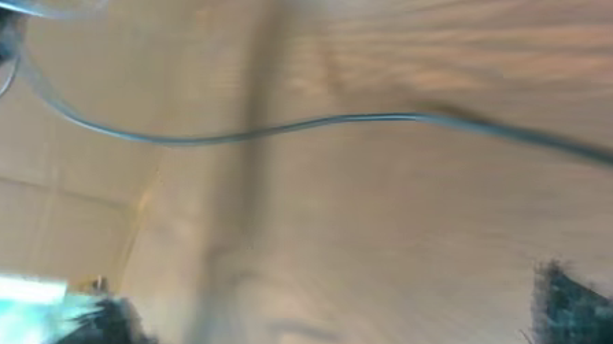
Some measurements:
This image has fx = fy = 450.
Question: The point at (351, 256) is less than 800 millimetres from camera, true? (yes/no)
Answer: yes

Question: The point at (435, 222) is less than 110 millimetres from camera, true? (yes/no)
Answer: no

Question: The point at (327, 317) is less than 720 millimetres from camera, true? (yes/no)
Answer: yes

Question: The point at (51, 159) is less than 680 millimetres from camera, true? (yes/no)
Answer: no

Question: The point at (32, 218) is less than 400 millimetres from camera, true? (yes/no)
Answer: no

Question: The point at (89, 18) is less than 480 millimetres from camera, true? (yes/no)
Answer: no

